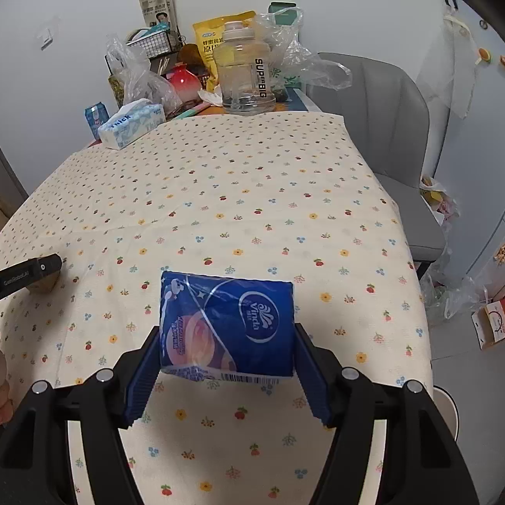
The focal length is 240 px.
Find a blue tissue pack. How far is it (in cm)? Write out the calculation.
Location: (222, 328)
Edge pixels: (159, 324), (294, 331)
Size in the image = √((294 − 159)² + (331 − 324)²) = 135 px
True size ≈ 6.8 cm
Depth = focal length × true size / size in the image = 240 × 6.8 / 135 = 12.1 cm
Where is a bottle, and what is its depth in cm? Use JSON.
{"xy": [237, 70], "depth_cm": 36.3}
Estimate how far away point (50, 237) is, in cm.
27.8
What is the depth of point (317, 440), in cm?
10.4
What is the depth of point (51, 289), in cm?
21.2
